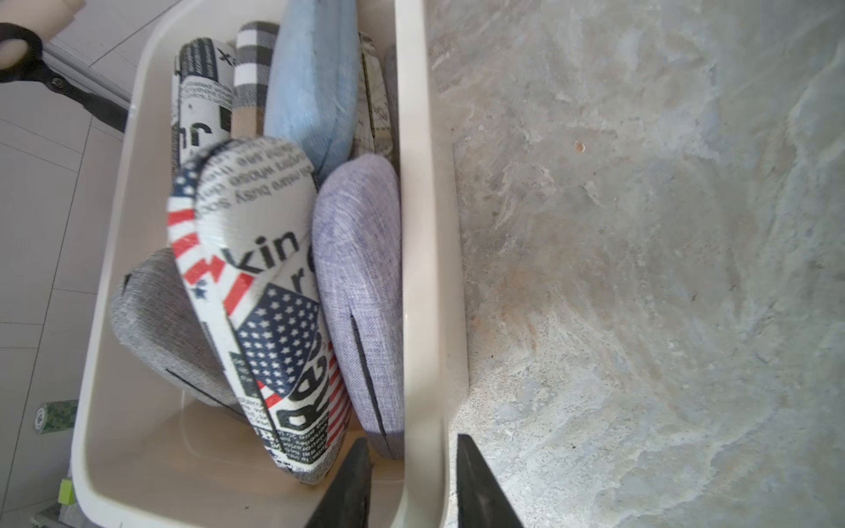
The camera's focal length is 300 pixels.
Q1. Along the tool's up/down axis, how far is the plaid case at (x=256, y=35) from the gripper's pointing line?
A: 5.1 inches up
B: 5.1 inches down
A1. A: 5.1 inches up

Q2. What's the horizontal offset of the storage box at (x=171, y=464) from the tool tip in this view?
A: 5.3 inches to the left
B: 5.3 inches to the right
A2. A: 5.3 inches to the left

Q3. Which way must you shift to be aligned with the plaid case at (x=256, y=35): left or right?
A: left
B: right
A3. A: left

Q4. How far from the camera would you say the plaid case at (x=256, y=35) is?
A: 3.6 inches
B: 6.9 inches
A4. B: 6.9 inches

Q5. How far is the storage box at (x=171, y=464) from me, looking through this camera?
A: 13.0 inches
B: 6.5 inches
A5. B: 6.5 inches

